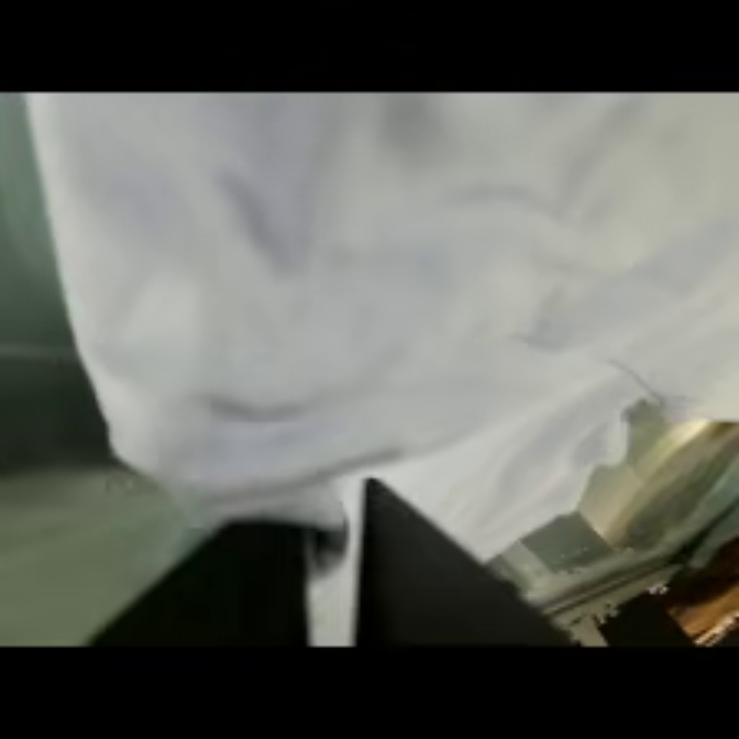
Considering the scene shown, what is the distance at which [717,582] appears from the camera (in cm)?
81.2

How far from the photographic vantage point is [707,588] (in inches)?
32.16

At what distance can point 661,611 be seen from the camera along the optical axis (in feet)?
2.307

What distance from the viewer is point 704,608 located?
2.673ft
